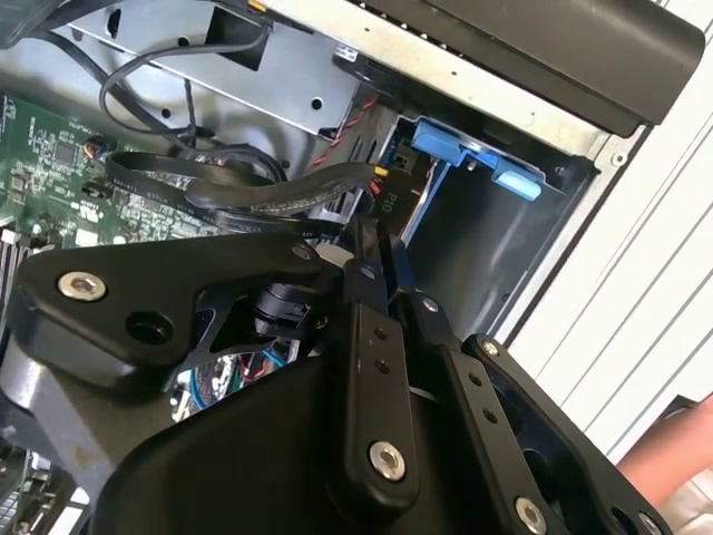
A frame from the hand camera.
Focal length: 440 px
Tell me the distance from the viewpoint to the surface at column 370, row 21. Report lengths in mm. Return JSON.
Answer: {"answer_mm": 126}
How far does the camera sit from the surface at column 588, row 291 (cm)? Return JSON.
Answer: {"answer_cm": 35.2}
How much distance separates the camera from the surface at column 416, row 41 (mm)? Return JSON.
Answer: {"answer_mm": 128}
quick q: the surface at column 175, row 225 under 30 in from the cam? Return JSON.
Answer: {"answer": true}
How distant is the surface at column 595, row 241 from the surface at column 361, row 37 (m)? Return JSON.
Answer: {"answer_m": 0.280}
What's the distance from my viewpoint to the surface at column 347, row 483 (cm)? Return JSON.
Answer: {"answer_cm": 6.2}
